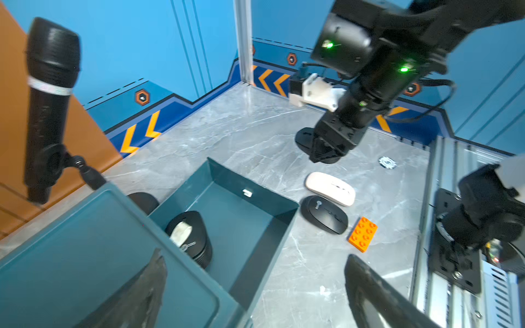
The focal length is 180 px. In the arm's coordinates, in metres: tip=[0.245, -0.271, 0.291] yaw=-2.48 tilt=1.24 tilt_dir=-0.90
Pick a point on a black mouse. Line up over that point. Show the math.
Black mouse: pixel (321, 212)
Spot straight below the gripper: (261, 323)
Offset right in the image ≈ 0.128 m
Offset up in the image ≈ 0.165 m
Image right, in the arm's axes = (cos(yaw), sin(yaw)) = (cos(-2.48), sin(-2.48)) = (-0.789, -0.614)
Image up, in the arm's axes = (-sin(yaw), cos(yaw)) = (0.614, -0.789)
Move = offset right × image right + offset up × image up = 0.128 × (-0.789, -0.614) + 0.165 × (0.614, -0.789) = (0.000, -0.209) m
Goal = tip + move = (0.245, -0.271) + (0.000, -0.209) = (0.245, -0.480) m
Length of the move = √(0.000² + (-0.209)²) = 0.209 m
Lined up before moving (within 0.02 m)? 0.209 ≥ 0.02, so no
